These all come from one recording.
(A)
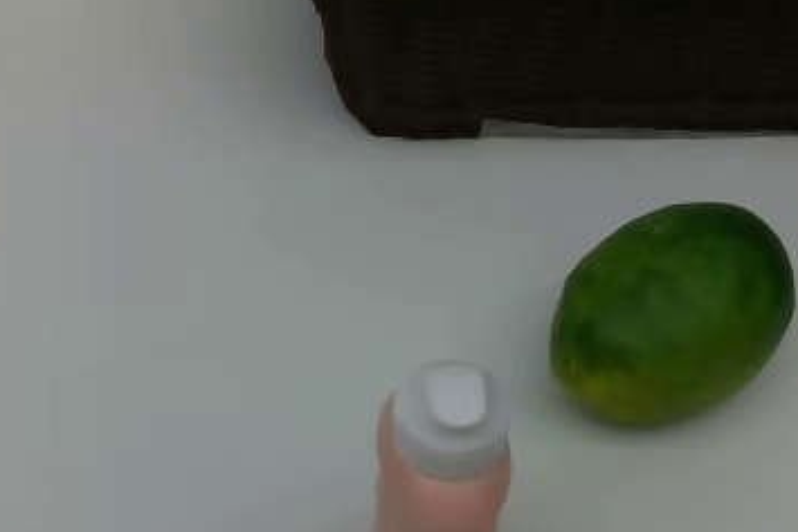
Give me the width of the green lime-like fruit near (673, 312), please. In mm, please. 79 millimetres.
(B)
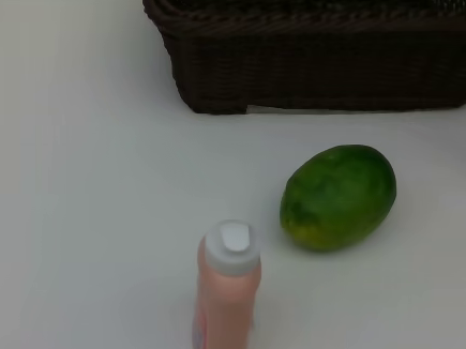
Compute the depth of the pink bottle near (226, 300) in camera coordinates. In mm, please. 330 millimetres.
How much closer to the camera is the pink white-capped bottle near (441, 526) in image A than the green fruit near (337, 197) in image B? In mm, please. 79 millimetres.
